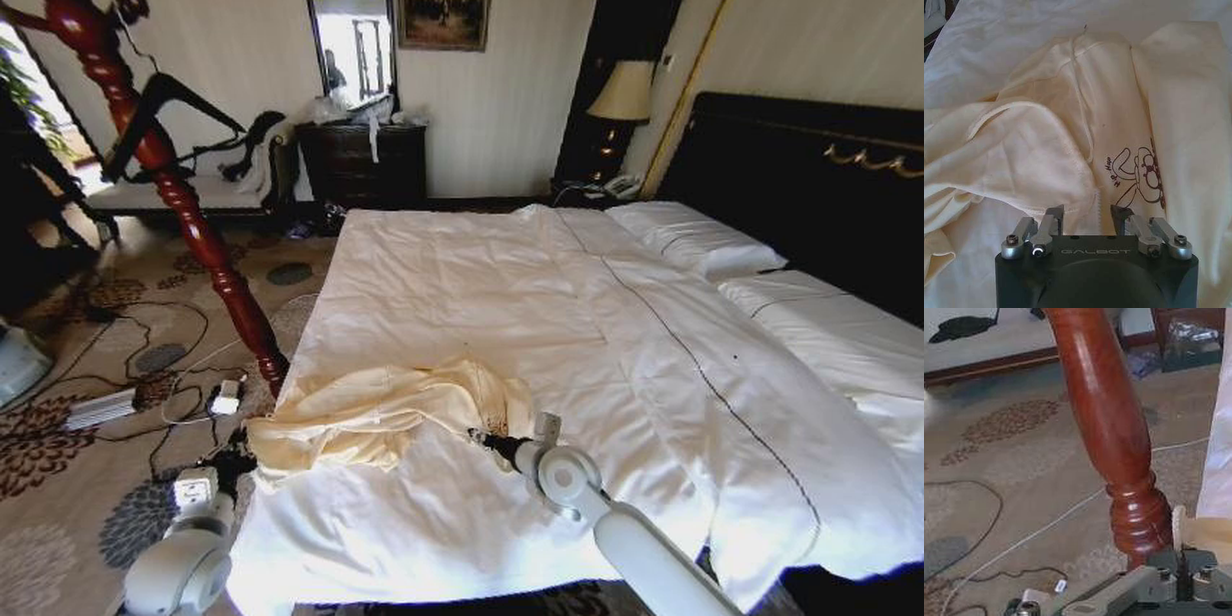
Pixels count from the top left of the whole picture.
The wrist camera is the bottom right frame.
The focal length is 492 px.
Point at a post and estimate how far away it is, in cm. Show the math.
Pixel: (1084, 355)
Edges: (1059, 356), (1116, 337)
Size in the image = sqrt((1116 - 1059)**2 + (356 - 337)**2) = 60 px
Actual size ~ 7.9 cm
Depth = focal length * actual size / size in the image = 492 * 7.9 / 60 = 64.8 cm
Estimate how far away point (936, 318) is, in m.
3.921
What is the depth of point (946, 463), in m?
2.489
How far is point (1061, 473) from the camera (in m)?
2.071
